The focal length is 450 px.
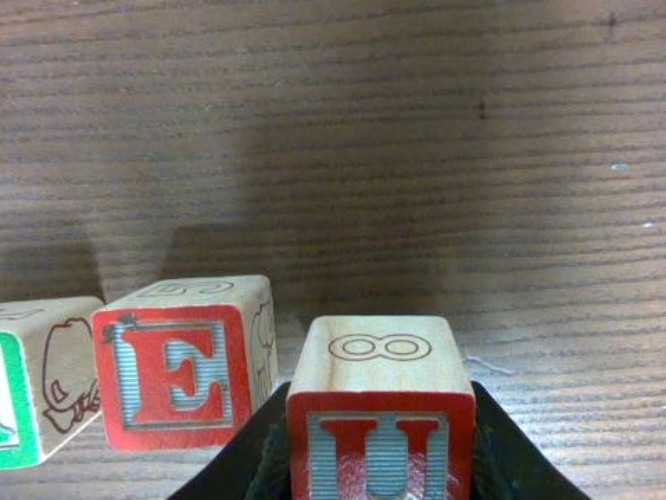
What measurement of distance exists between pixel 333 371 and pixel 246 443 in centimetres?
1.7

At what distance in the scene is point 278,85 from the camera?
4.44 inches

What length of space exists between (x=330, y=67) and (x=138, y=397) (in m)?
0.09

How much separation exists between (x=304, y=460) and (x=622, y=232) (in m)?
0.10

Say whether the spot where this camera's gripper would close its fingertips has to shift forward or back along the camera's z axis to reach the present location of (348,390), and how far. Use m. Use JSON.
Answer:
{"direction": "back", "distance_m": 0.025}

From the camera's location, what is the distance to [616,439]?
12.0cm

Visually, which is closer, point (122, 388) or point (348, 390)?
point (348, 390)

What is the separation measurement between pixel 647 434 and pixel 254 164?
5.16 inches

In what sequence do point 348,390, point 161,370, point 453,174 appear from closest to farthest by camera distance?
point 348,390 < point 161,370 < point 453,174

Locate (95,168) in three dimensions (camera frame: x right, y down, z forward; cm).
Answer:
(-6.0, -2.0, 11.9)

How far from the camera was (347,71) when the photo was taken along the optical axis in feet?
0.36

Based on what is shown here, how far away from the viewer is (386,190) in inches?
4.51

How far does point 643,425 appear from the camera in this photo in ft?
0.39

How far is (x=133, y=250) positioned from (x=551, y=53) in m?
0.12

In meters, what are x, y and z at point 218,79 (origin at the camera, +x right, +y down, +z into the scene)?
(-0.028, -0.042, 0.114)

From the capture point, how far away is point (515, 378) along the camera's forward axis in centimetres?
11.9

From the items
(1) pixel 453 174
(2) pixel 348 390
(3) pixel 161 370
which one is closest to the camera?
(2) pixel 348 390

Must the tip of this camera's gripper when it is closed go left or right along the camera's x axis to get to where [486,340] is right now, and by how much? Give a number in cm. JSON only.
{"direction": "right", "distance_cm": 3.4}

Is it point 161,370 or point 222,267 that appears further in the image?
point 222,267

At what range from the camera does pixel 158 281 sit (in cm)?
11.8

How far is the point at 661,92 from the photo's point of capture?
0.350ft

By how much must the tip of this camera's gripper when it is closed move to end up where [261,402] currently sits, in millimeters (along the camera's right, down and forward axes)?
(-23, 0, 6)

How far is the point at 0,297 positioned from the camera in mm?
125

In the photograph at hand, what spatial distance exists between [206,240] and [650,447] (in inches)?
5.34

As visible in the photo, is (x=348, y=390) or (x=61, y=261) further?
(x=61, y=261)

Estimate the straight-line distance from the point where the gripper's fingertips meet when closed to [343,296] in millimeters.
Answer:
33

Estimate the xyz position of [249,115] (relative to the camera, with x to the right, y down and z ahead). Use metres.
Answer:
(-0.021, -0.033, 0.114)
